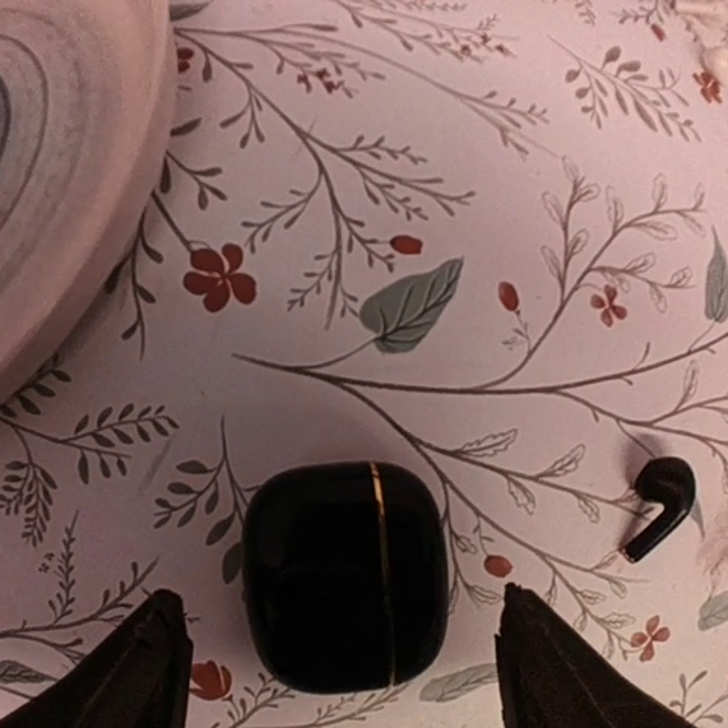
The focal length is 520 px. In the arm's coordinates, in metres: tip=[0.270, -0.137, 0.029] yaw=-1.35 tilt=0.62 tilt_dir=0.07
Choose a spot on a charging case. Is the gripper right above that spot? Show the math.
Charging case: at (345, 572)
Where the gripper would land: (342, 614)
Error right in the picture ~ 0.001 m
Error up in the picture ~ 0.009 m
Picture right, in the arm's axes = (cos(yaw), sin(yaw)) = (cos(-1.35), sin(-1.35)) = (0.219, -0.976)
Picture up, in the arm's axes = (-sin(yaw), cos(yaw)) = (0.976, 0.219)
Move = error right * picture right + error up * picture up = 0.001 * (0.219, -0.976) + 0.009 * (0.976, 0.219) = (0.009, 0.001) m
Target = tip + move = (0.270, -0.137) + (0.009, 0.001) = (0.279, -0.136) m
Distance to move = sqrt(0.009**2 + 0.001**2) = 0.009 m
Lined up (within 0.02 m)? 0.009 < 0.02, so yes
